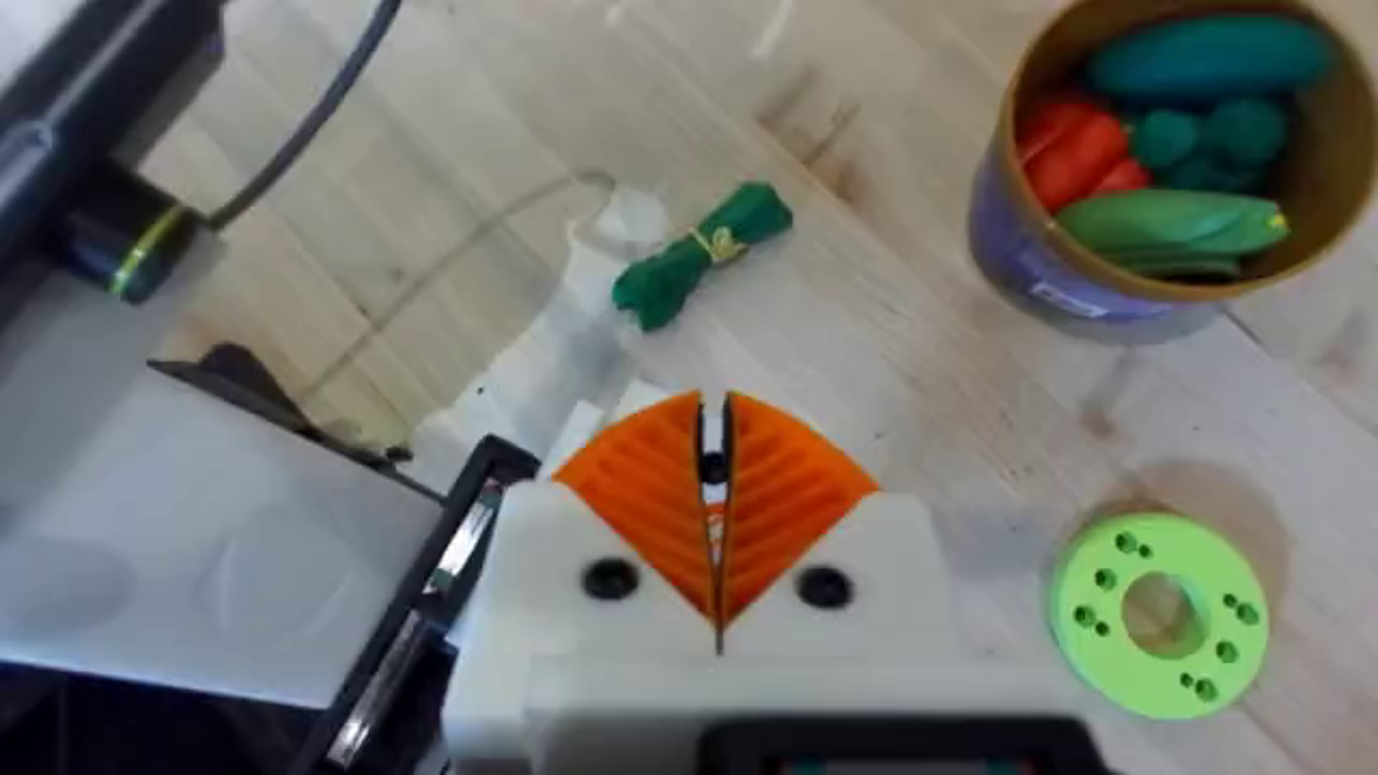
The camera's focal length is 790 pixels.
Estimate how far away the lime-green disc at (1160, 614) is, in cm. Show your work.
Physical size ≈ 8.8 cm
Edges: (1116, 703), (1204, 527)
Size in the image = sqrt((1204 - 1116)^2 + (703 - 527)^2) = 197 px
Distance = focal length * physical size / size in the image = 790 * 8.8 / 197 = 35.3 cm
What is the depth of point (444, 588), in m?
0.203
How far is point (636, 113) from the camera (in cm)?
43.6
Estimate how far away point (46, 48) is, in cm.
12.2
